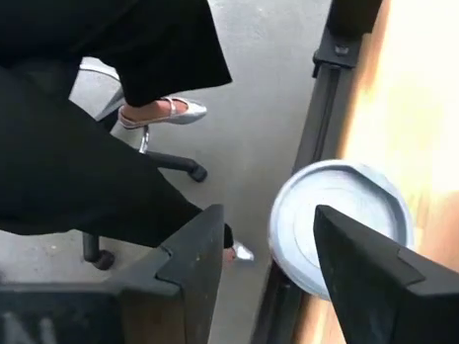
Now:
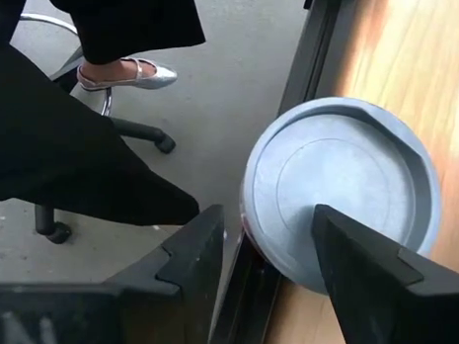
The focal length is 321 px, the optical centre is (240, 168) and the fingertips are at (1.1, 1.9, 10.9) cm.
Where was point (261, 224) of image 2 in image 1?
[285, 253]
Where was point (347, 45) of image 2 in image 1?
[347, 110]
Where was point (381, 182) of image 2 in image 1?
[371, 218]
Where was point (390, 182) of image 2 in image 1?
[378, 219]
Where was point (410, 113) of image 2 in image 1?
[399, 158]
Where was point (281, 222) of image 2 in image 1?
[300, 254]
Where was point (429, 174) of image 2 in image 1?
[405, 213]
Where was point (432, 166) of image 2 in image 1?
[407, 207]
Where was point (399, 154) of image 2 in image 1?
[383, 196]
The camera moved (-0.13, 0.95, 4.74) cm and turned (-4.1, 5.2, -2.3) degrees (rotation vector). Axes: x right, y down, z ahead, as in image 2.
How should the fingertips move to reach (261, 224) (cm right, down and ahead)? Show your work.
Match in image 1: (285, 253)
Lens distortion: small
With the camera's turn undone = (285, 253) rotated by (4.1, -5.2, 2.3) degrees = (252, 229)
Shift in x = 252 - 261 = -9 px, too small to triangulate
Depth by eye ≈ 10.0 cm
Right of the camera = (x - centre x) * depth / focal length = (261 - 240) * 10.0 / 321 = 0.7 cm
Down from the camera = (y - centre y) * depth / focal length = (224 - 168) * 10.0 / 321 = 1.7 cm
Offset = (right, down, depth) - fingertips = (0.7, 1.7, 10.0) - (1.1, 1.9, 10.9) = (-0.4, -0.2, -0.9) cm
Is that point where the fingertips would close? yes
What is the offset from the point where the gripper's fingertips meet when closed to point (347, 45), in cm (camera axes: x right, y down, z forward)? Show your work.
Match in image 1: (347, 110)
Lens distortion: small
With the camera's turn undone = (347, 110) rotated by (4.1, -5.2, 2.3) degrees = (319, 92)
Shift in y = 92 - 45 = 47 px
Pixels from centre = 92 - 168 = -76 px
Depth = (focal length * move down - pixels from centre * move ahead) / shift = (321 * 0.95 - (-76) * 4.74) / 47 = (304.95 - (-360.24)) / 47 = 665.19 / 47 = 14.2 cm
Right of the camera = (x - centre x) * depth / focal length = (347 - 240) * 14.2 / 321 = 4.7 cm
Down from the camera = (y - centre y) * depth / focal length = (45 - 168) * 14.2 / 321 = -5.4 cm
Offset = (right, down, depth) - fingertips = (4.7, -5.4, 14.2) - (1.1, 1.9, 10.9) = (3.6, -7.3, 3.3) cm
Is that point where the fingertips would close? no
